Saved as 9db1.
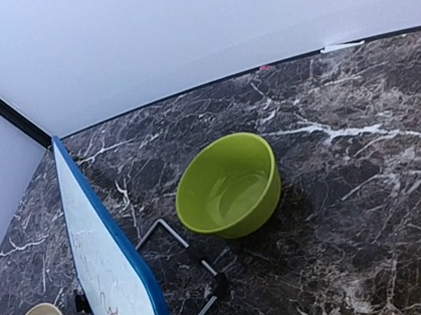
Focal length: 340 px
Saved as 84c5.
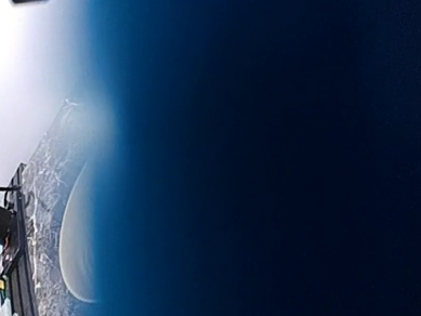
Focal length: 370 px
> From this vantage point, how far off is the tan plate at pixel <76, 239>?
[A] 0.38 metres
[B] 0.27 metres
[A]
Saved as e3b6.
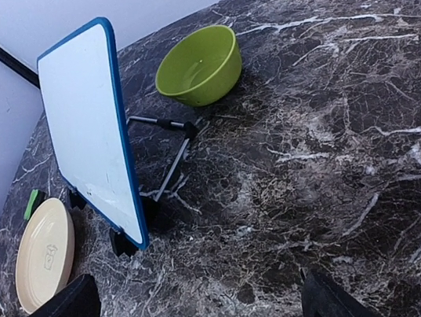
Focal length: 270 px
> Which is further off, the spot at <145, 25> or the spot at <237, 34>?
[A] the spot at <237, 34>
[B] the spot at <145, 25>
[B]
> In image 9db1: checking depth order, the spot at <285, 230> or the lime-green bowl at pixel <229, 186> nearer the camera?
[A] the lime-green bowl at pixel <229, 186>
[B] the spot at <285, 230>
[B]
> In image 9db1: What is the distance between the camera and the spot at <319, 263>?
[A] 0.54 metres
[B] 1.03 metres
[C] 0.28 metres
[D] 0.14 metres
[C]
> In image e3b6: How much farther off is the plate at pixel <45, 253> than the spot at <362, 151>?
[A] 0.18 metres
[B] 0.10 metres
[A]
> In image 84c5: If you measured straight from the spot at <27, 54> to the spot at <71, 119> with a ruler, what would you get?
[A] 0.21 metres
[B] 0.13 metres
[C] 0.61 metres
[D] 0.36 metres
[A]
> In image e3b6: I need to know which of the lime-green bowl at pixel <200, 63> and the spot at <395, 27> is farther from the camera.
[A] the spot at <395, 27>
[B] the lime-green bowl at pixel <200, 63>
[B]
